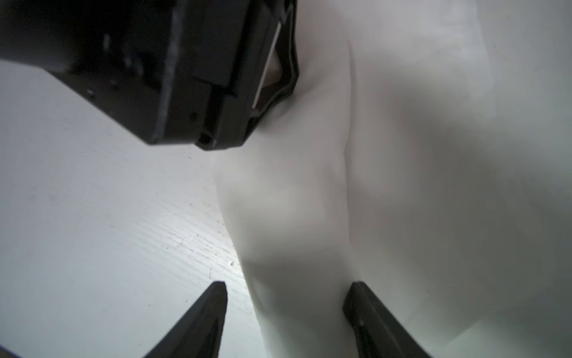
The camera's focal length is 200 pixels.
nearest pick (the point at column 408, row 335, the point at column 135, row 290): the point at column 408, row 335
